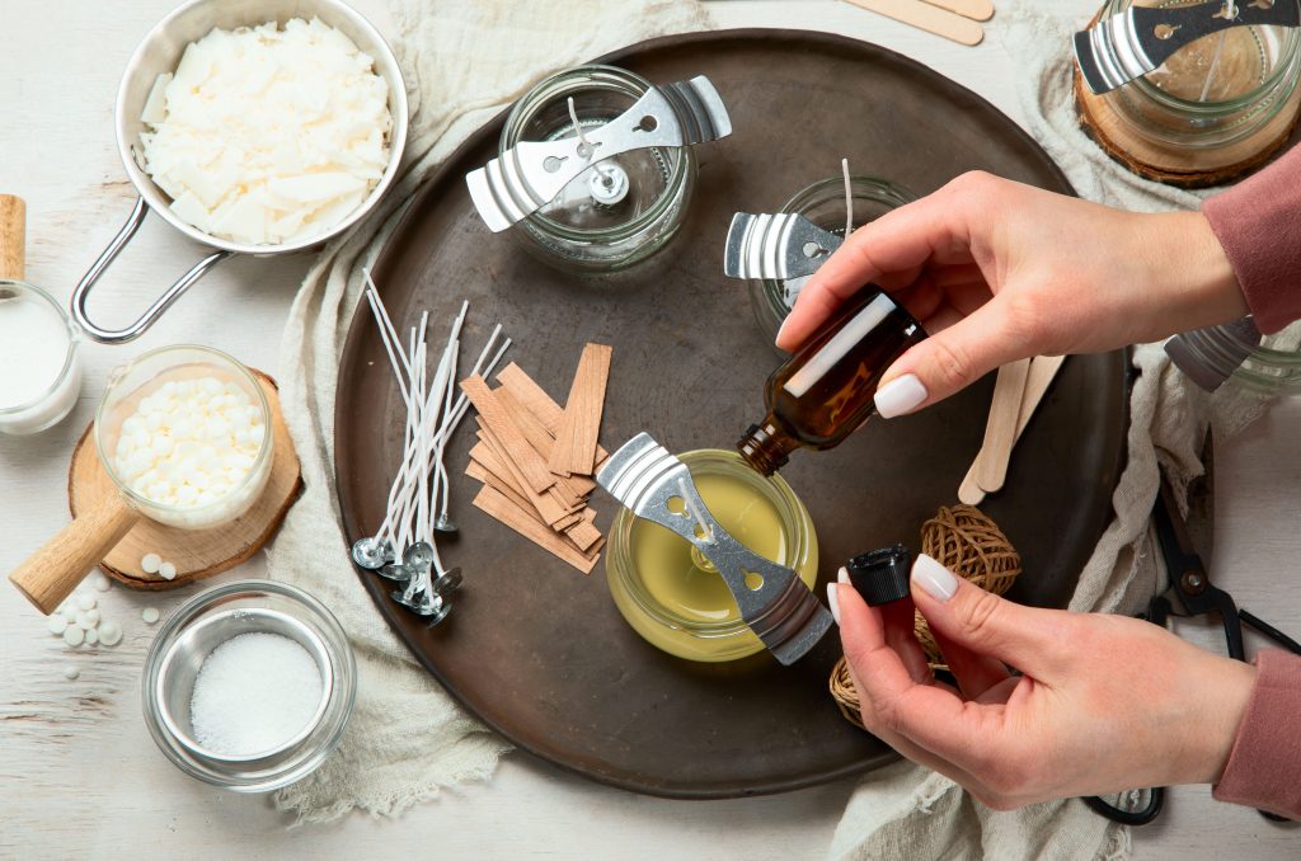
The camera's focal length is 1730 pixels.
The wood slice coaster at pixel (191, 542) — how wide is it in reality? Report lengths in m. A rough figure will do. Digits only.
0.10

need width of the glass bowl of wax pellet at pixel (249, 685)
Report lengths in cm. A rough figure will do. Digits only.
9

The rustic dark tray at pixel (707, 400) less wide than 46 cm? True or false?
True.

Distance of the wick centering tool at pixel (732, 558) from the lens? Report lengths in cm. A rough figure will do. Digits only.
68

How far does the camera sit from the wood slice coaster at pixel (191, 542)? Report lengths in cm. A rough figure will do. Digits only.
75

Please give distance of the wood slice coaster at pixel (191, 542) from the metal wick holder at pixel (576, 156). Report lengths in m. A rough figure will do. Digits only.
0.24

